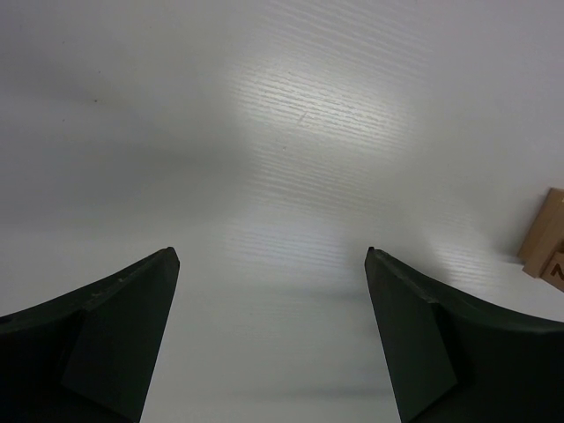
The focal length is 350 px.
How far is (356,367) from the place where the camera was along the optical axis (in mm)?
351

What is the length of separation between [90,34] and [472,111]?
26.3 cm

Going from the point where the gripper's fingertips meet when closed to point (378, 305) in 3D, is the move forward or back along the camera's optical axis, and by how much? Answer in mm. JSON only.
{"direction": "back", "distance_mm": 19}

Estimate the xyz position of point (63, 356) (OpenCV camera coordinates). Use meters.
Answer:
(-0.047, 0.031, 0.073)

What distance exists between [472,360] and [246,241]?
0.669 feet

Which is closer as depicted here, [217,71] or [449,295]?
[449,295]

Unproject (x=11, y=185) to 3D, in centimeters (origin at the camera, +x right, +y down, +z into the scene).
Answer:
(-16.1, -1.6, 20.1)

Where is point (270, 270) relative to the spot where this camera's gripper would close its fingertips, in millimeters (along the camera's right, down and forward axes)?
(-5, 28, 125)

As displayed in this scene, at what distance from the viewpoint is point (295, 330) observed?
308mm

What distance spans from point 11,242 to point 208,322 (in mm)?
145

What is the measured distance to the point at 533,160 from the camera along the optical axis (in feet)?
0.997

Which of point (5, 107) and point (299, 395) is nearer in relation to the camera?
point (5, 107)

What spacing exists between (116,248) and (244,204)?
9.2cm

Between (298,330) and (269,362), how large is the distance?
42 mm

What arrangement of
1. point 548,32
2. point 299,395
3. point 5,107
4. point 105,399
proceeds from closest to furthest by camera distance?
point 105,399 → point 5,107 → point 548,32 → point 299,395

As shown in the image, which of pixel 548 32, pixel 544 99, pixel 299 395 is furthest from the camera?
pixel 299 395

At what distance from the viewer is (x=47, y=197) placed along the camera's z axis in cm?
20.9

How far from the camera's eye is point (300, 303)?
0.974 feet

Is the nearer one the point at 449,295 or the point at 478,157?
the point at 449,295

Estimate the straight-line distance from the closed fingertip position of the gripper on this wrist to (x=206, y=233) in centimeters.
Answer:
10.9

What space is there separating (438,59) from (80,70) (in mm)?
228

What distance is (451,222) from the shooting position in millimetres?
307

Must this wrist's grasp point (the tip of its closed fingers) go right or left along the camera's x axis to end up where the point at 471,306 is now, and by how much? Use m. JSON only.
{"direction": "right", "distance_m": 0.051}

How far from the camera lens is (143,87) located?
19.9 centimetres

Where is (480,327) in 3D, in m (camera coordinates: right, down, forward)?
(0.036, 0.021, 0.063)

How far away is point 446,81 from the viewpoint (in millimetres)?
249

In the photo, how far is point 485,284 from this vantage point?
1.161 feet
